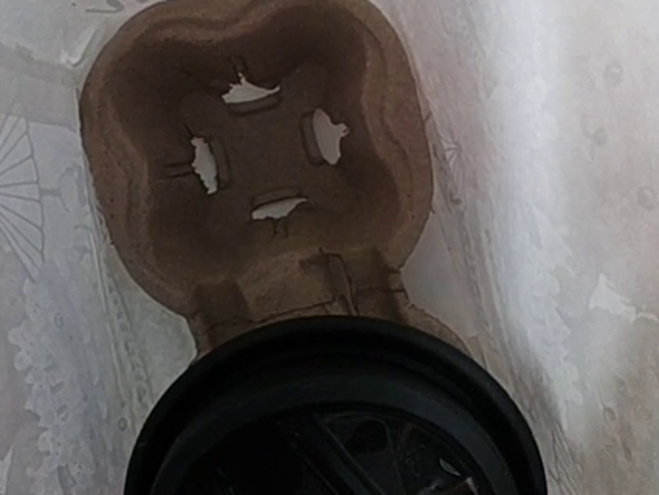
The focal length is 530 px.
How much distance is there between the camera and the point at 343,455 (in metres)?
0.082

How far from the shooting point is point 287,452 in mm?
82

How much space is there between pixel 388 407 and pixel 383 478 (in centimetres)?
1.3

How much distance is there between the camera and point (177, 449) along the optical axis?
78mm

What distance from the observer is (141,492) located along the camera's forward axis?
3.45 inches

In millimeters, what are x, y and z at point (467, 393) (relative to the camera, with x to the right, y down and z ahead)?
(24, 25, 87)

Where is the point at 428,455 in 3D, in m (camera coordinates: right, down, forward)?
(0.016, 0.034, 0.081)

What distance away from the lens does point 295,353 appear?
9.0 centimetres

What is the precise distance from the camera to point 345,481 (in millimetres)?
82

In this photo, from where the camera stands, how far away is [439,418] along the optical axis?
7.8 centimetres

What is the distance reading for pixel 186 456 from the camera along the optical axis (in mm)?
78

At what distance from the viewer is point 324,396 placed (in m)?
0.080

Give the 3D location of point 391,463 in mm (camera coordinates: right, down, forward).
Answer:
(10, 35, 81)
